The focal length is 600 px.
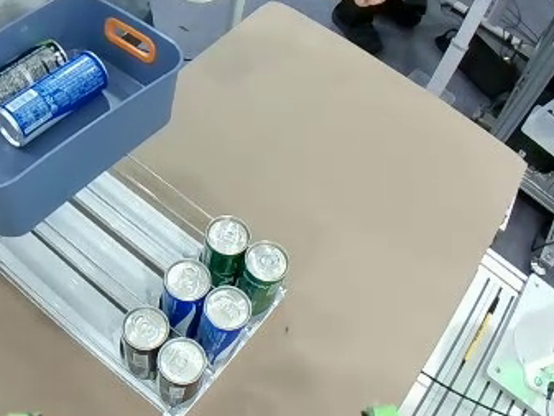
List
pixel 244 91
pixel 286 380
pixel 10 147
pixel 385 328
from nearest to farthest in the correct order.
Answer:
pixel 10 147
pixel 286 380
pixel 385 328
pixel 244 91

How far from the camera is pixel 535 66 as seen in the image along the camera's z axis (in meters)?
1.832

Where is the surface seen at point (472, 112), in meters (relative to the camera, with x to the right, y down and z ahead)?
(0.879, -0.427, 2.535)

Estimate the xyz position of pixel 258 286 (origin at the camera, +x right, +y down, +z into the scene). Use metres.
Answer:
(-0.020, 0.089, 0.667)

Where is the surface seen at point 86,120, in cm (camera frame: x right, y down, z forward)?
(-21.5, -10.1, 64.3)

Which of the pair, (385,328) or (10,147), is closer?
(10,147)

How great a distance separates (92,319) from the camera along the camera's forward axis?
723 mm

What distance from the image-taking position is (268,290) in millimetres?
678

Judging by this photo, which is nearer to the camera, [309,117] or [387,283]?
[387,283]

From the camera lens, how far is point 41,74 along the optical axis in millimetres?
627

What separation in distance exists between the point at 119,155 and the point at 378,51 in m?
2.104

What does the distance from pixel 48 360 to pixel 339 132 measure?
1.940 feet

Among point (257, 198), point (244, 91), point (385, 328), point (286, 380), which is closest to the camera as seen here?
point (286, 380)

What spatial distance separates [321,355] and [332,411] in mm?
78

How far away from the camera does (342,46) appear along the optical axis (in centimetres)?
112.2

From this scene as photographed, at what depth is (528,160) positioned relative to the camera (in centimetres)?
219.0

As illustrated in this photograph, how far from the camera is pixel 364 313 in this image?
822 millimetres

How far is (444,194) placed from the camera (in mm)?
974

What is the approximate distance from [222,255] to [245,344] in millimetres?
158

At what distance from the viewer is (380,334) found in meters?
0.811

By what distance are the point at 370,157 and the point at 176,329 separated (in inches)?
18.28

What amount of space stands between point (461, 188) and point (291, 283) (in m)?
0.370

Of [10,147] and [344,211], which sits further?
[344,211]
